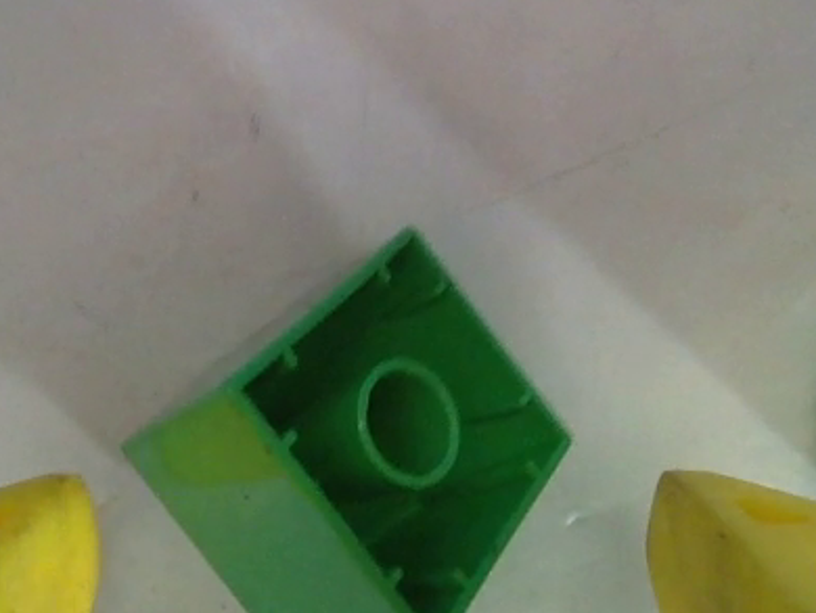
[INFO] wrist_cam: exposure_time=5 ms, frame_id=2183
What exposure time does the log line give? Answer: 5 ms
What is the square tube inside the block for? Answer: The tube is round, not square.
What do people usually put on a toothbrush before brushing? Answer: Toothpaste
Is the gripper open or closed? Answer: It is open.
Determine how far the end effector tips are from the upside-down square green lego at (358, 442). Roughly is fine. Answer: Distance is 2cm.
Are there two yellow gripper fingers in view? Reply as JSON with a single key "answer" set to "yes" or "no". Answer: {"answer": "yes"}
